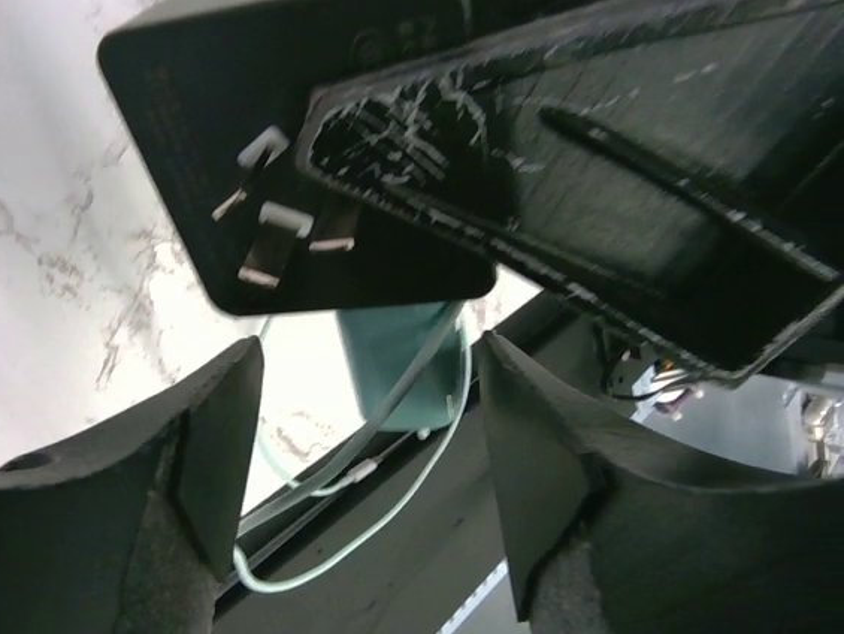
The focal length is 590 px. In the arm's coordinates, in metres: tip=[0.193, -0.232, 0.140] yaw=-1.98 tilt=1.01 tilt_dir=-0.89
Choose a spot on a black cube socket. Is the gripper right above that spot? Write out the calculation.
Black cube socket: pixel (214, 72)
Spot straight below the gripper: (367, 350)
Gap right in the picture ≈ -0.052 m
Gap up in the picture ≈ 0.053 m
Picture right, in the arm's axes = (cos(yaw), sin(yaw)) = (cos(-1.98), sin(-1.98)) = (-0.398, -0.917)
Picture up, in the arm's axes = (-sin(yaw), cos(yaw)) = (0.917, -0.398)
Move = gap right × picture right + gap up × picture up = -0.052 × (-0.398, -0.917) + 0.053 × (0.917, -0.398) = (0.069, 0.027) m
Goal = tip + move = (0.193, -0.232) + (0.069, 0.027) = (0.262, -0.205) m
Length of the move = √(0.069² + 0.027²) = 0.074 m
Lined up (within 0.02 m)? 0.074 ≥ 0.02, so no
